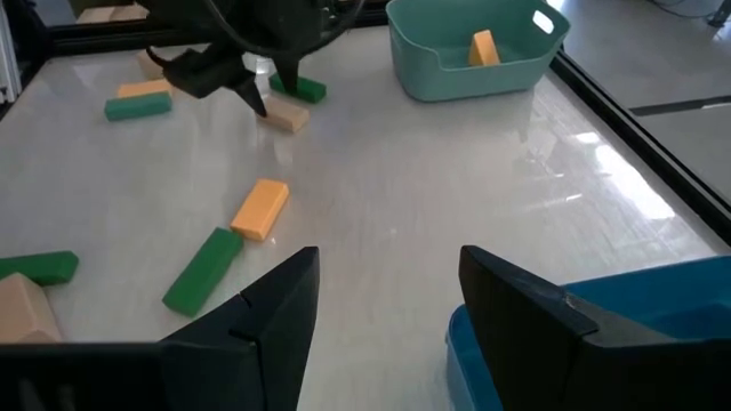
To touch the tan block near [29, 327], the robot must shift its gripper 236mm left, 111mm down and 106mm forward.
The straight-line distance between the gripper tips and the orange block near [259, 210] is 246mm.
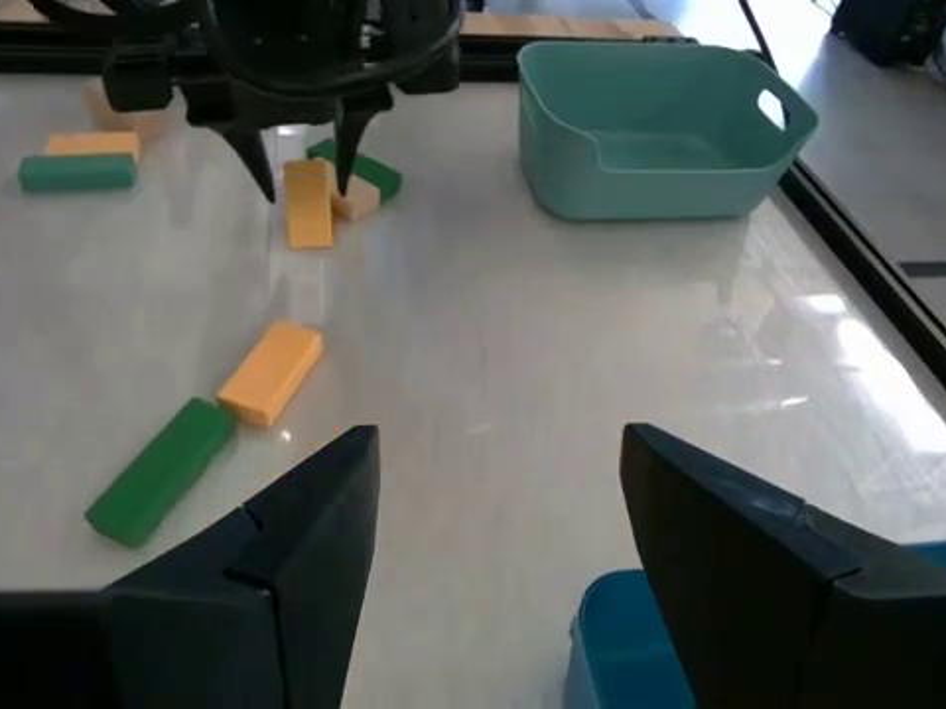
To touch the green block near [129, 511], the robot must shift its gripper 153mm left, 108mm down and 139mm forward.
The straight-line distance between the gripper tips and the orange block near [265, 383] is 245mm.
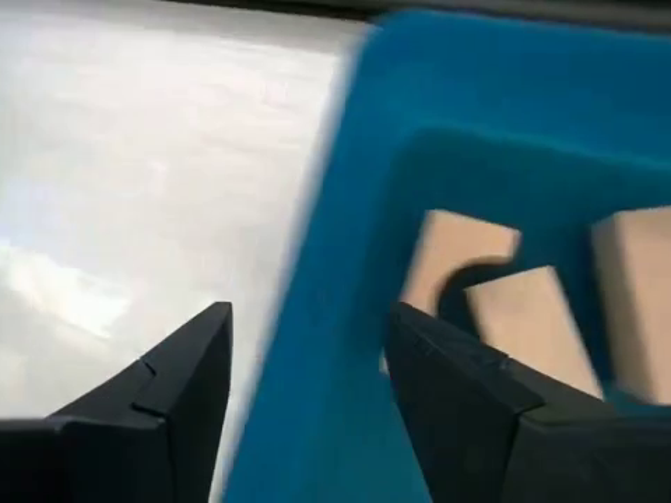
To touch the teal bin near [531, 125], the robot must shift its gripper 88mm right, 39mm up and 82mm forward.
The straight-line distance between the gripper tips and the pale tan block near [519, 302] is 89mm.
